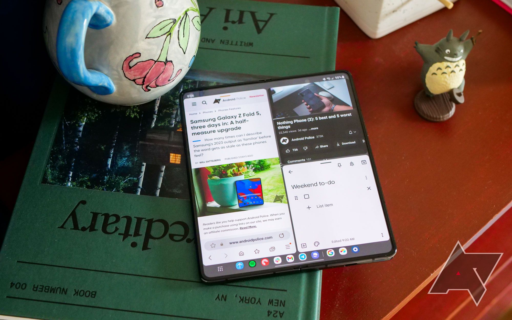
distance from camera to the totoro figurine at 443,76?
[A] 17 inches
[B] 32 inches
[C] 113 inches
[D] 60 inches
A
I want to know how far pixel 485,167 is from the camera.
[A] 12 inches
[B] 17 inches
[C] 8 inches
B
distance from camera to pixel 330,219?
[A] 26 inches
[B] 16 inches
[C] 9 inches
B
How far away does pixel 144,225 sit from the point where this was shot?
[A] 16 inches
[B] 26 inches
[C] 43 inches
A
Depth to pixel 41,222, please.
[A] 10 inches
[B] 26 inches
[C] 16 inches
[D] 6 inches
C
